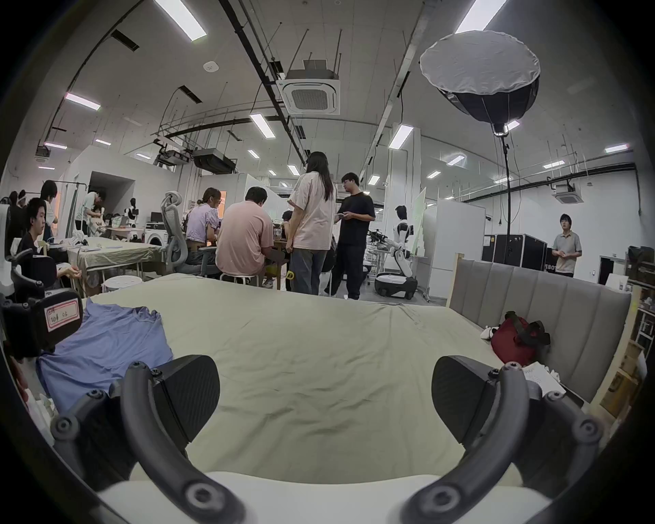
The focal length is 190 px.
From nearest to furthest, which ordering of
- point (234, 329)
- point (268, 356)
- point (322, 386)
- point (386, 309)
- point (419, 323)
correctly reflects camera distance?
1. point (322, 386)
2. point (268, 356)
3. point (234, 329)
4. point (419, 323)
5. point (386, 309)

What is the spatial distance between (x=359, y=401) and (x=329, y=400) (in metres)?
0.07

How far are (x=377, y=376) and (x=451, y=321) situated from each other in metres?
0.65

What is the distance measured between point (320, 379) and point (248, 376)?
0.18 metres

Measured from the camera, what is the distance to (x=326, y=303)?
1.04 m

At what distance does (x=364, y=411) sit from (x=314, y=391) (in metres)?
0.12

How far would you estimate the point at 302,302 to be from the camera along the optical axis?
1008 millimetres

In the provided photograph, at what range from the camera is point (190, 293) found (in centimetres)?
86.9

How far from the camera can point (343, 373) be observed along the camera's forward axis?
466 mm

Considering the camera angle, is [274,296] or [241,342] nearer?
[241,342]

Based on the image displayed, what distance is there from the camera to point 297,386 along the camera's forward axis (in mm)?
398

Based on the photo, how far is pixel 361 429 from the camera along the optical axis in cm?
28.4

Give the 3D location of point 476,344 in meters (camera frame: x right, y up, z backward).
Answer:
(0.622, -0.342, -0.609)

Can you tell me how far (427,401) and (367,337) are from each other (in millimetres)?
352

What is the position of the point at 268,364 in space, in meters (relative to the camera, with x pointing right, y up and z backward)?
(-0.158, -0.277, -0.463)

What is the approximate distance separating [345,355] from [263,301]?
553 millimetres

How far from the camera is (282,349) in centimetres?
54.7

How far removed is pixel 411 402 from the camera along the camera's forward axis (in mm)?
356

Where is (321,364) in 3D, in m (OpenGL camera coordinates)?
(-0.018, -0.289, -0.499)

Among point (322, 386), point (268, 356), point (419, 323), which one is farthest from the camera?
point (419, 323)

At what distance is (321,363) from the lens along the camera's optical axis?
0.50 metres

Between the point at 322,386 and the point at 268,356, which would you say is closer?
the point at 322,386

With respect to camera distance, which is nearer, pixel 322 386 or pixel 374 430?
pixel 374 430
